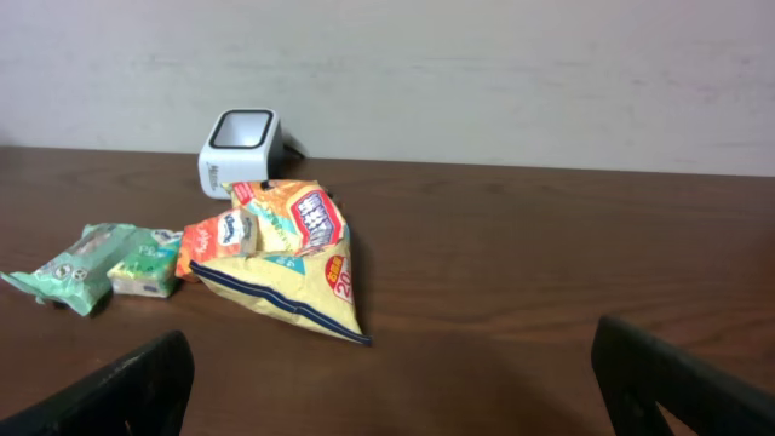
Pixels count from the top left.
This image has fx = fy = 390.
The chip bag at pixel x=288, y=282 vs. the snack bag at pixel x=219, y=237 — which is nearer the gripper?
The chip bag
